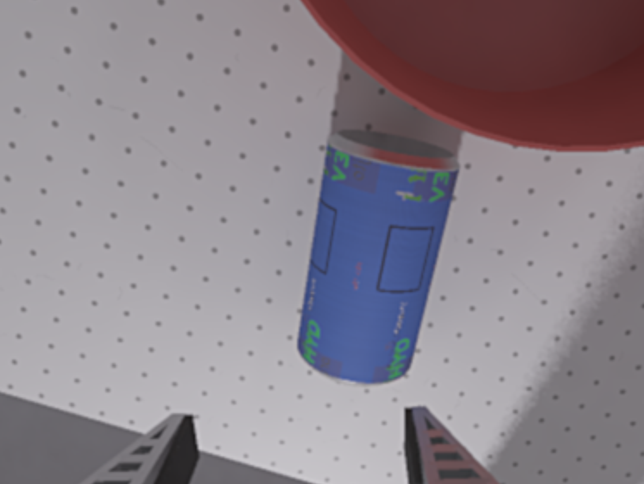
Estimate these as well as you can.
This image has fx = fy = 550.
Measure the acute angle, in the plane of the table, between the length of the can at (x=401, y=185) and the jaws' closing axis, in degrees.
79
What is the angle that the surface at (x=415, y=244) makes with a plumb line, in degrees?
60
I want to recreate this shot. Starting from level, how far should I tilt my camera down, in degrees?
70
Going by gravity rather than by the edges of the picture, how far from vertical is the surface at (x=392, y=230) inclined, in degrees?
83
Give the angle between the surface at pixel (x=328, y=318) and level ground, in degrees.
33
